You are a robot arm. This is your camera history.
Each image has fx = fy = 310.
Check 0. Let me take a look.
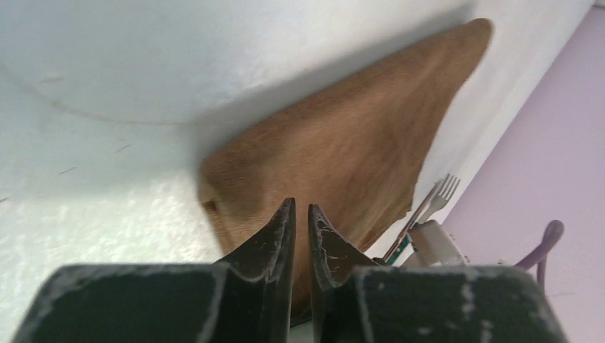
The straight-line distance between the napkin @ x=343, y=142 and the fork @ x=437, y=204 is 411 mm.
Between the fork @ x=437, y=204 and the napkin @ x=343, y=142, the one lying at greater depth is the fork.
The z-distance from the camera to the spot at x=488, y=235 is 797 mm.
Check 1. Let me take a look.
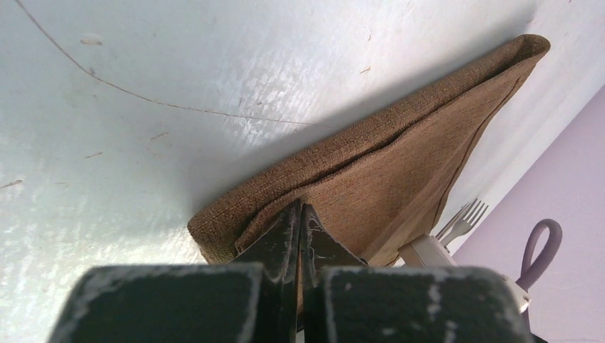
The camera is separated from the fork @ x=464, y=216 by 497 mm.
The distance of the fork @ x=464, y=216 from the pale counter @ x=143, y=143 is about 520 mm.
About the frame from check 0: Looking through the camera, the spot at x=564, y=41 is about 626 mm away.
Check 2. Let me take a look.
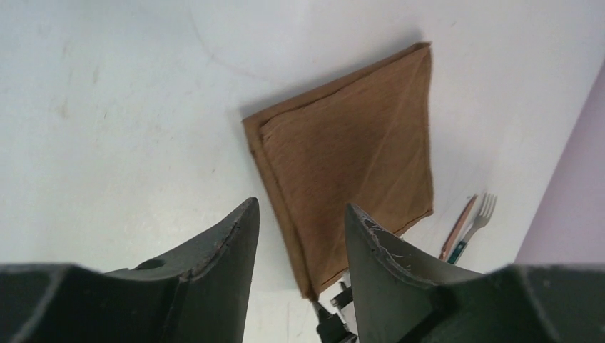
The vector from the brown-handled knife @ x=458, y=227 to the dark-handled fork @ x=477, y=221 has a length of 56 mm.
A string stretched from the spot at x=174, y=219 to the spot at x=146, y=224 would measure 21 mm.
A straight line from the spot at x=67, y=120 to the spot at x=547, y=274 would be 249 mm long.
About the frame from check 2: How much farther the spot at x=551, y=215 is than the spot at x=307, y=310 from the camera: 376 mm.
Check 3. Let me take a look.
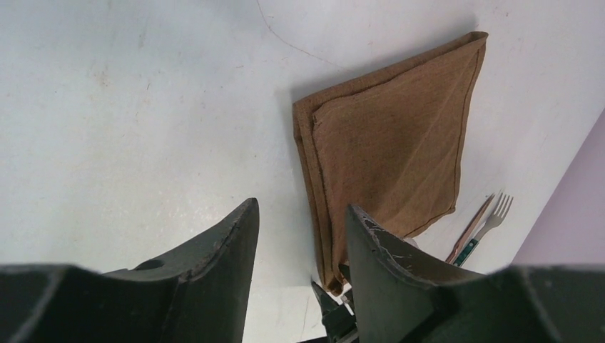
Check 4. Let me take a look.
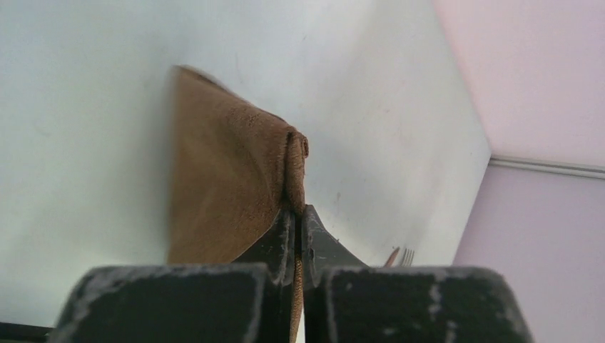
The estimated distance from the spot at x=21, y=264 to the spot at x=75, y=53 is 181 mm.
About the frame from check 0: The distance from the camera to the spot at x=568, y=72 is 693 mm.
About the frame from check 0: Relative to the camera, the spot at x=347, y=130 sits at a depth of 179 mm.
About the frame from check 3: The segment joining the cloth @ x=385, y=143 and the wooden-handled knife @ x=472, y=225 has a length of 336 mm.
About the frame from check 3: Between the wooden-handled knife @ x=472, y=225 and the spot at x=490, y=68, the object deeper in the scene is the wooden-handled knife @ x=472, y=225.
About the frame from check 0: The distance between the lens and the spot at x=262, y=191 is 154 mm.
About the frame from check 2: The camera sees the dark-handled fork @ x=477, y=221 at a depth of 567 mm.
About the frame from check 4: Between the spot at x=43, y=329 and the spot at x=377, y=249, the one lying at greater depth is the spot at x=377, y=249.
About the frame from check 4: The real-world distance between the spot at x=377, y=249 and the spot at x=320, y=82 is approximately 365 mm.
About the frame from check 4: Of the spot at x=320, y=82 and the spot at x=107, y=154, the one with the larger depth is the spot at x=320, y=82.
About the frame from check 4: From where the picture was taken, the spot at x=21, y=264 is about 253 mm away.
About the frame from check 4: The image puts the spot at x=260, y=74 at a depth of 374 mm.
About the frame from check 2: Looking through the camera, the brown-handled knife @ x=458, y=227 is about 542 mm away.
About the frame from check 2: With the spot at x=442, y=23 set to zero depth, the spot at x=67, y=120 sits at -169 mm.
